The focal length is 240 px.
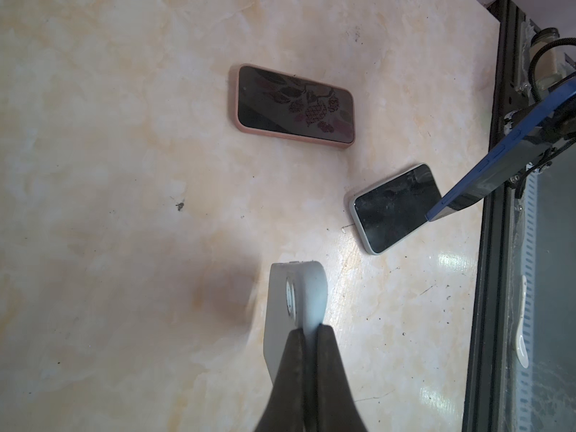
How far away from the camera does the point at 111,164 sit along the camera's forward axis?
0.761 feet

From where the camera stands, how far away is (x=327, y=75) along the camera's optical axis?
31.3 cm

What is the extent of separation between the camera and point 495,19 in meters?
0.453

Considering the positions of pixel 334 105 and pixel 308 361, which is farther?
pixel 334 105

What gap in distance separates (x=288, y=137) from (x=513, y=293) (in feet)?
1.354

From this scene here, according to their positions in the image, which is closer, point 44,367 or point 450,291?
point 44,367

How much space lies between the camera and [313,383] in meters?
0.069

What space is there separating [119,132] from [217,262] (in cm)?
14.6

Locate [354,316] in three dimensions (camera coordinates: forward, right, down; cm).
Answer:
(28.1, 7.9, 10.9)

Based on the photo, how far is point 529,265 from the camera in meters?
0.379

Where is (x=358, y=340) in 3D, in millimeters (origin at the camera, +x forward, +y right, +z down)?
(279, 82, 134)

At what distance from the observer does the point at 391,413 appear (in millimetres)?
280

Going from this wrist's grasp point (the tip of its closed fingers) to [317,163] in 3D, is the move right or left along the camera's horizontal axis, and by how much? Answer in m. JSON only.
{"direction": "right", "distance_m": 0.031}

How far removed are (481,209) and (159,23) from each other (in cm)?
49.8

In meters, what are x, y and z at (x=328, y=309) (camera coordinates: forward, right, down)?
(0.273, 0.047, 0.098)

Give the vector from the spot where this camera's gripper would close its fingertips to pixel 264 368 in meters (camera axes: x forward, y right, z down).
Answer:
(0.151, -0.029, 0.093)

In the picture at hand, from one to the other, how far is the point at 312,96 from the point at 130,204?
0.727ft

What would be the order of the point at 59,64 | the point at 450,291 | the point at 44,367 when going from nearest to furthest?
the point at 44,367, the point at 59,64, the point at 450,291

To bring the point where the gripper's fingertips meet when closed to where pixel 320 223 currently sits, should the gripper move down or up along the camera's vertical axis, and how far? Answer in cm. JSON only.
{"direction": "up", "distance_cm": 3.9}

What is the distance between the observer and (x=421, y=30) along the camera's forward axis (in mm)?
379

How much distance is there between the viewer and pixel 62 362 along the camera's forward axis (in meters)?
0.207

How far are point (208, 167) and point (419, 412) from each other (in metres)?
0.364

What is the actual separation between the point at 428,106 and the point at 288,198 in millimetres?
280

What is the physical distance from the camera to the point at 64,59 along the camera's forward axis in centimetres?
23.2

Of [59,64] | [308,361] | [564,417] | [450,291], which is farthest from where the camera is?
[564,417]

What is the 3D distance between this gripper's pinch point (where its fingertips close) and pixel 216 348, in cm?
17.3

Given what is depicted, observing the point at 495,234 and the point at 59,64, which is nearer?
the point at 59,64
